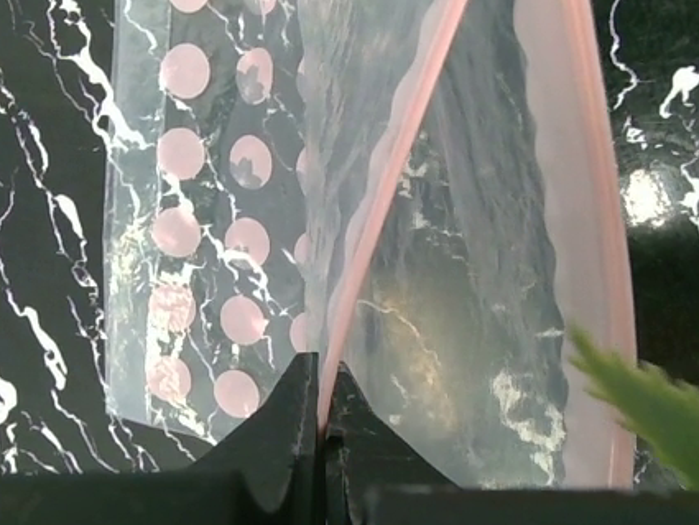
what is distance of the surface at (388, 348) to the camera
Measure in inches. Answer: Roughly 12.1 inches.
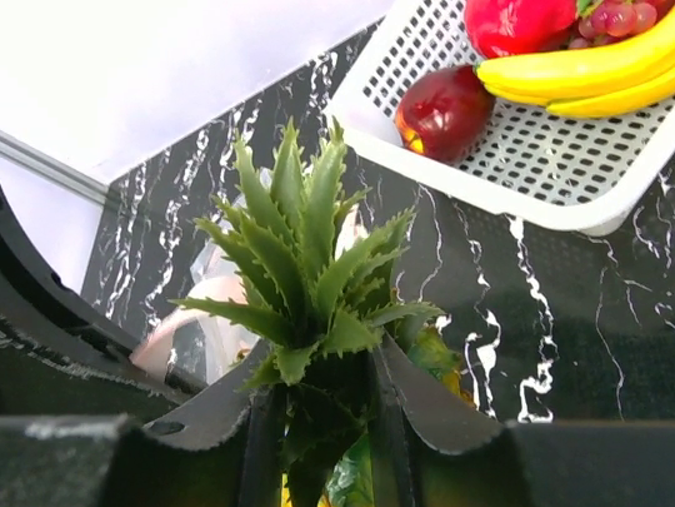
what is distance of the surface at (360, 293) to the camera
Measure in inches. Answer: Roughly 5.1 inches.
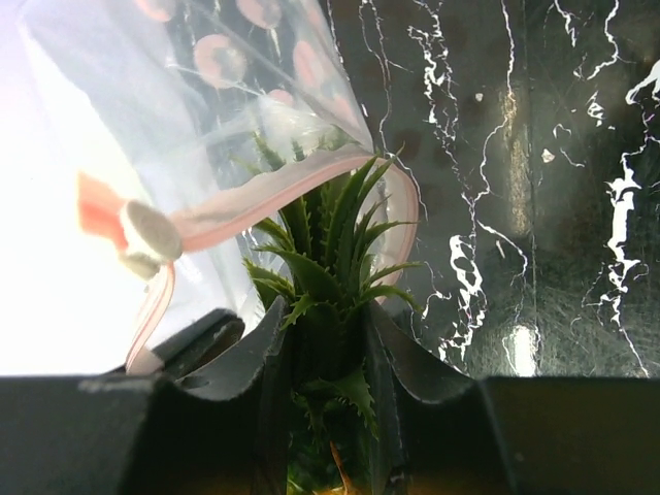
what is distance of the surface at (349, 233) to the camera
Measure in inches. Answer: Roughly 4.7 inches.
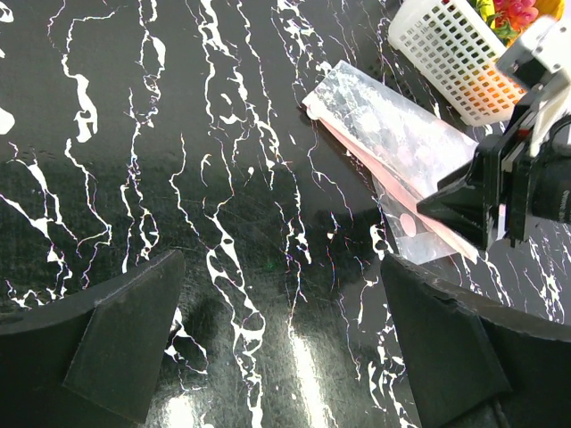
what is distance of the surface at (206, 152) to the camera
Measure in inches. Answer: Roughly 10.8 inches.
